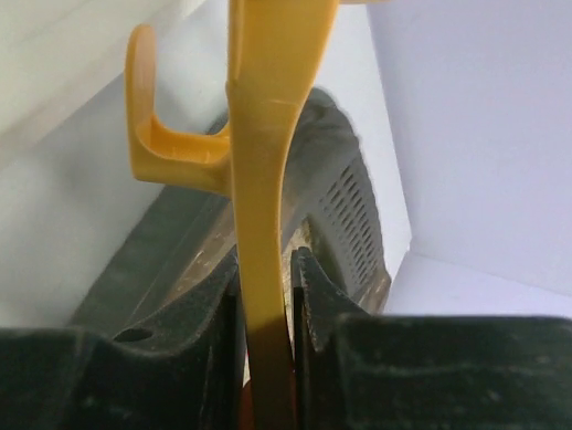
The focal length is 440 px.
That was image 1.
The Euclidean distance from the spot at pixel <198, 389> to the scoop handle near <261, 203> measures three centimetres.
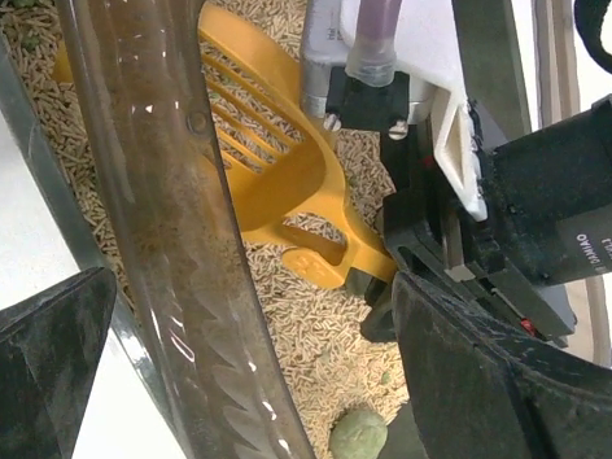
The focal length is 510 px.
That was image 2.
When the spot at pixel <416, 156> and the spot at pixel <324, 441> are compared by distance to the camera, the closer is the spot at pixel <416, 156>.
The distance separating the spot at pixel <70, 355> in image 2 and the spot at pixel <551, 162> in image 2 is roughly seventeen centimetres.
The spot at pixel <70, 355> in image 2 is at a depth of twelve centimetres.
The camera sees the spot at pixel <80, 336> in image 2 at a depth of twelve centimetres.
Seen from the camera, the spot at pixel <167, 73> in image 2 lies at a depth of fifteen centimetres.
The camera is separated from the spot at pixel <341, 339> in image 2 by thirty-one centimetres.
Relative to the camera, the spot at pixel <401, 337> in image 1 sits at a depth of three centimetres.
